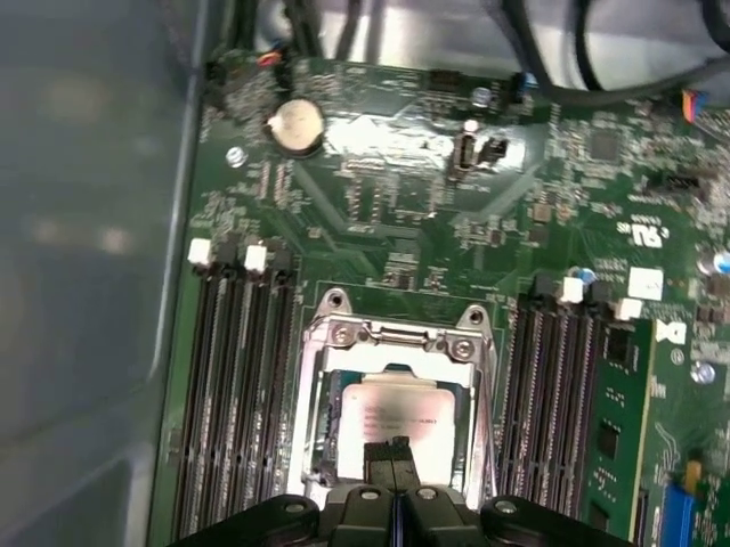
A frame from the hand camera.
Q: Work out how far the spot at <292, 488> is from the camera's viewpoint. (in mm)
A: ~177 millimetres
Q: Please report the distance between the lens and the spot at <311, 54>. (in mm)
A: ~191 millimetres
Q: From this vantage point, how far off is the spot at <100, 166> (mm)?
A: ~124 millimetres
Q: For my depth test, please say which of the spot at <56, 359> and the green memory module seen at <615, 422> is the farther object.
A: the green memory module seen at <615, 422>
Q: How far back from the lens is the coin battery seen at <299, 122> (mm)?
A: ~175 millimetres
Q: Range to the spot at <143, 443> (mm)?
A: ~170 millimetres
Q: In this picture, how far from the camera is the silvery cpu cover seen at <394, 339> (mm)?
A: ~174 millimetres
